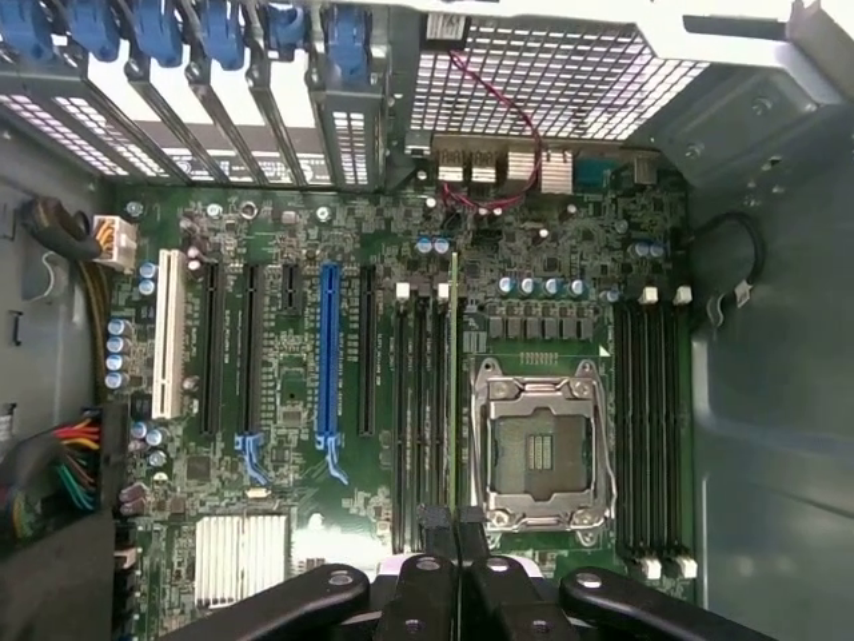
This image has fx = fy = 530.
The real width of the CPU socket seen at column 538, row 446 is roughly 7.9 cm.
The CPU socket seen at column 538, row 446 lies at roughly 29.0 cm from the camera.
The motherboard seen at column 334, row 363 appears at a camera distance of 28.2 cm.
